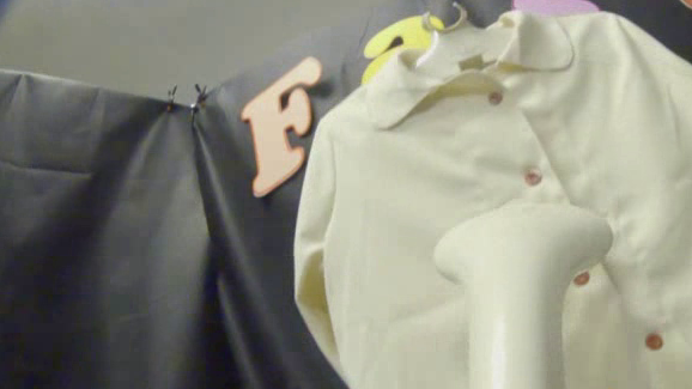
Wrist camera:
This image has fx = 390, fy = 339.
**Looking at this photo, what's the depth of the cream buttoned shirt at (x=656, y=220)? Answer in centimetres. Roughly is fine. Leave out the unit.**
23

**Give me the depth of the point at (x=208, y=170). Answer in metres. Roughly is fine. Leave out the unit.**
1.05

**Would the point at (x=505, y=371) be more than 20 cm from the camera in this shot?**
Nope.

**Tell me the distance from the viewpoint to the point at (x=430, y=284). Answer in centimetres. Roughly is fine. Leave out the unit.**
31

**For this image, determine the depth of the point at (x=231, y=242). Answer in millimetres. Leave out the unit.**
930

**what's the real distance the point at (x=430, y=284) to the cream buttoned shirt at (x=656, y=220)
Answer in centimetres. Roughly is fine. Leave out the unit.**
20

